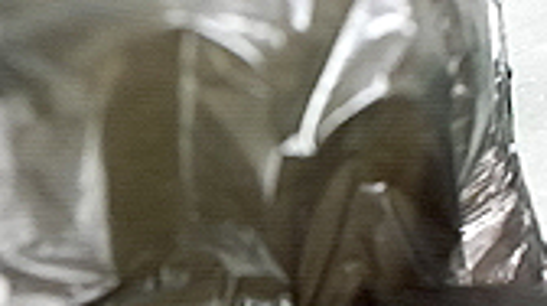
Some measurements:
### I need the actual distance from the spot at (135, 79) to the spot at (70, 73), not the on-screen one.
0.8 in

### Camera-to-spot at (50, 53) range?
4.1 in

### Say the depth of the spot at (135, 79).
4.3 in

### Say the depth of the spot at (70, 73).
4.1 in

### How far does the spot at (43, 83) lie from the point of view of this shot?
4.0 in

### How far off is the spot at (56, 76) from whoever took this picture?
4.1 in

